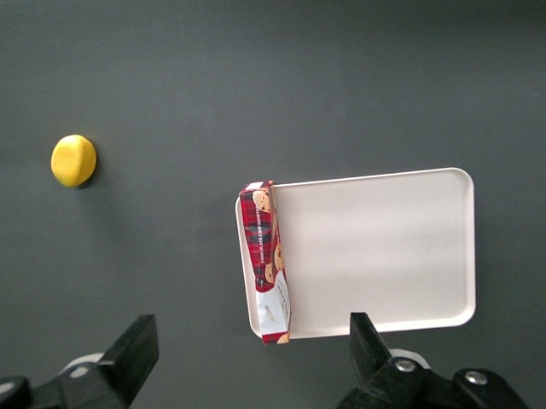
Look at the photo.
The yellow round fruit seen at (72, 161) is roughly 7.6 centimeters across.
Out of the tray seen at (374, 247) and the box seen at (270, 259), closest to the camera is the box.
